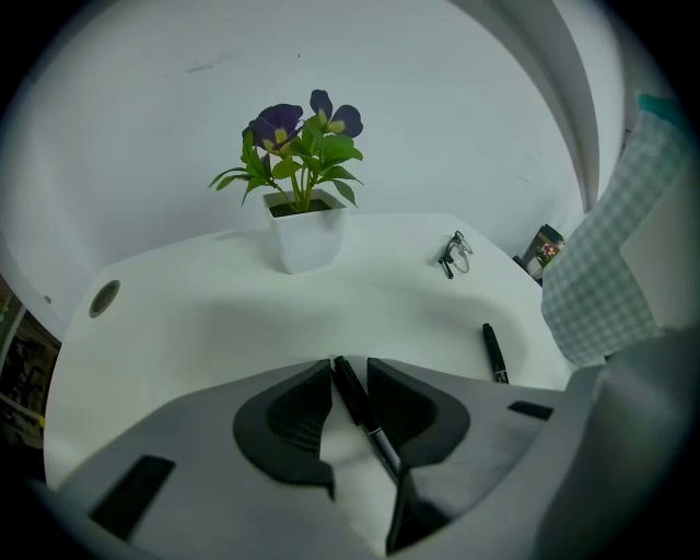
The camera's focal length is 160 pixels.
How far are pixel 354,360 and pixel 272,341 from each other? (Unit: centimetres)

6.3

Next, the distance between the potted purple flower at 301,220 and pixel 389,350. (Unit: centimetres)

12.3

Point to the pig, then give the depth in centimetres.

not in this picture

Distance of the black pen at 362,406 from the lens? (Unit: centimetres)

9.7

